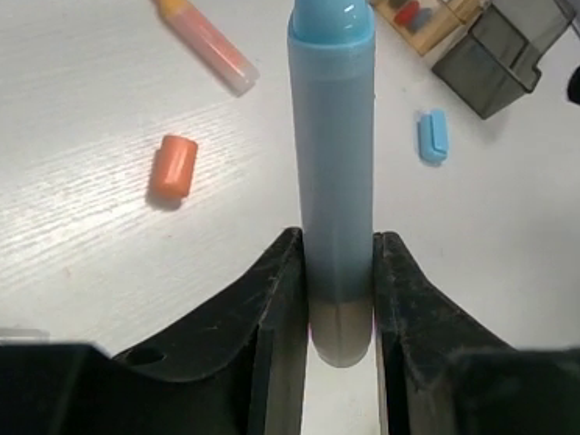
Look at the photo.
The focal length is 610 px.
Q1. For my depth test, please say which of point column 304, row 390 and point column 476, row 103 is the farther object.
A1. point column 476, row 103

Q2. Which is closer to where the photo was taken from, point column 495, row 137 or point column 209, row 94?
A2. point column 209, row 94

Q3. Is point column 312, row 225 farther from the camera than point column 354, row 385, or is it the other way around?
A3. point column 312, row 225

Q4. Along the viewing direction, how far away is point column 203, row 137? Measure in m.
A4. 0.436 m

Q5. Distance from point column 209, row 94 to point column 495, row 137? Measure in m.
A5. 0.277 m

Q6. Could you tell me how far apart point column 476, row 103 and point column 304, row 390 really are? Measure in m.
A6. 0.513 m

